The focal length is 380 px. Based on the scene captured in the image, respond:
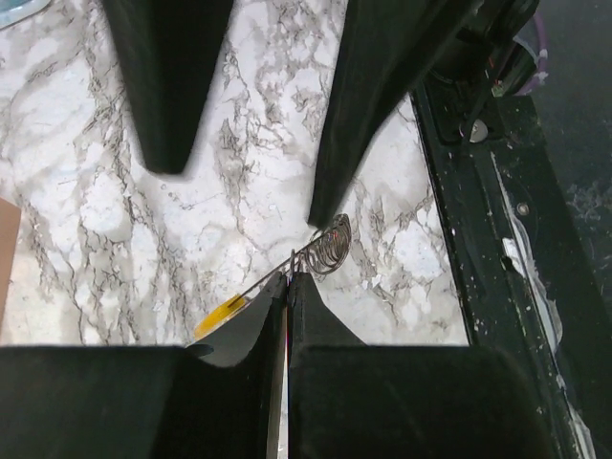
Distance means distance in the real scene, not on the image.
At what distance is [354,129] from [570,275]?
0.367 m

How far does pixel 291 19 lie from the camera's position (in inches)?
18.11

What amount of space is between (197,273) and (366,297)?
159 millimetres

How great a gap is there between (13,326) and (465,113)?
48.7cm

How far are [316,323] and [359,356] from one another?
0.196 ft

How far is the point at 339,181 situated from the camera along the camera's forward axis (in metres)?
0.082

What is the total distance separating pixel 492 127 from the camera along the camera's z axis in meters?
0.401

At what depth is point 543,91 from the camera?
422 mm

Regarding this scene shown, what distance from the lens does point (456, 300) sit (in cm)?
34.3

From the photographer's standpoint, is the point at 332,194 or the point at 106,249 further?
the point at 106,249

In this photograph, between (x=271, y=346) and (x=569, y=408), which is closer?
(x=271, y=346)

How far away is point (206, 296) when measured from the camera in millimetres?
343

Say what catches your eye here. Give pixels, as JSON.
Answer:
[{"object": "whisk", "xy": [330, 253]}]

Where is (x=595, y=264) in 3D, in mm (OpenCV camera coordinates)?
(272, 28, 353)

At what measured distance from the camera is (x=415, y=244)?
1.186ft

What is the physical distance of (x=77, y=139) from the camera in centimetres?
40.1

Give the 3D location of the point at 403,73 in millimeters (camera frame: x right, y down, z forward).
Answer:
(23, -39, 91)
